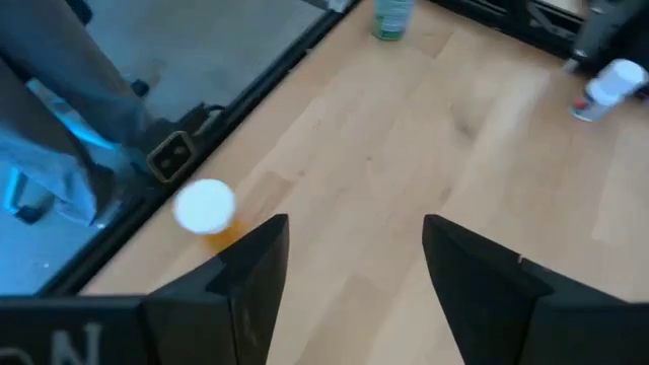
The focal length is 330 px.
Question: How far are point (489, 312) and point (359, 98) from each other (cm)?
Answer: About 35.4 centimetres

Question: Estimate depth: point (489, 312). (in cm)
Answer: About 7.2 centimetres

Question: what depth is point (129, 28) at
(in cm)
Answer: About 148.1 centimetres

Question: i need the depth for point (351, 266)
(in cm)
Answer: About 30.2 centimetres

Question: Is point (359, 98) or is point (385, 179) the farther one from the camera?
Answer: Point (359, 98)

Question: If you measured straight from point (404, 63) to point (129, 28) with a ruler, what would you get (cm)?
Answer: About 153.7 centimetres

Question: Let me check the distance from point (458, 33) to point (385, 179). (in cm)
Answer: About 27.7 centimetres

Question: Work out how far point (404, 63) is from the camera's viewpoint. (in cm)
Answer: About 43.5 centimetres

